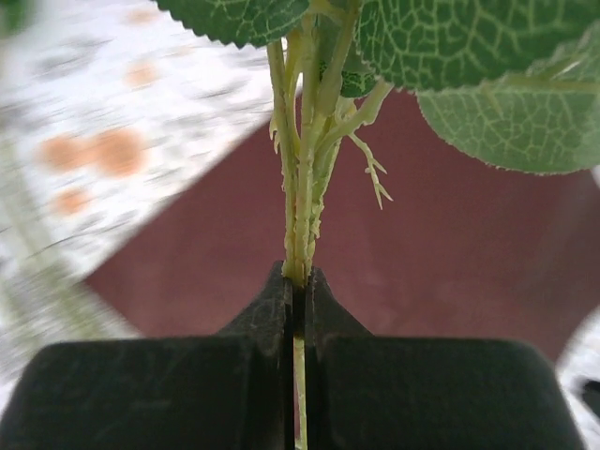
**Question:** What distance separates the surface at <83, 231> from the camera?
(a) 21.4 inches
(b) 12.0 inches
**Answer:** (b)

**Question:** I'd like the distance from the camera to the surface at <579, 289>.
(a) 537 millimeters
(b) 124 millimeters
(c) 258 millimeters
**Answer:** (a)

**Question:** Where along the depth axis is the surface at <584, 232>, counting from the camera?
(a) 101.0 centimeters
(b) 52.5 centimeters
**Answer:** (b)

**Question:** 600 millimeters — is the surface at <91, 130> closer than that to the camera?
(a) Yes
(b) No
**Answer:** (a)

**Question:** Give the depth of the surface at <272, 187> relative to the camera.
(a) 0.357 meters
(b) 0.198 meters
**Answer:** (a)

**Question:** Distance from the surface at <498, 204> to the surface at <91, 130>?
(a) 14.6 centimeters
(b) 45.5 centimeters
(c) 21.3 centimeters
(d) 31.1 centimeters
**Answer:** (b)

